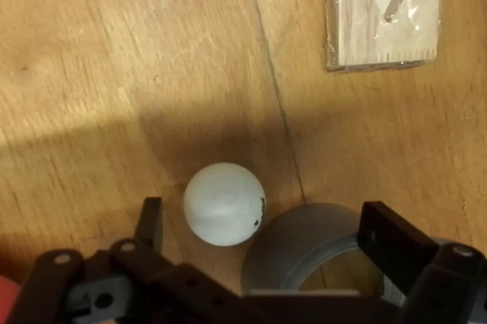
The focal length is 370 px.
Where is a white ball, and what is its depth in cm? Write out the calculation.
Location: (225, 204)
Edge pixels: (224, 162), (224, 246)
Size in the image = 246 − 162 = 84 px
Real size ≈ 3.9 cm
Distance = focal length × real size / size in the image = 370 × 3.9 / 84 = 17.2 cm
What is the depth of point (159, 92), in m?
0.186
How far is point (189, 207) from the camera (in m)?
0.166
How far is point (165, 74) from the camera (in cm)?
18.5
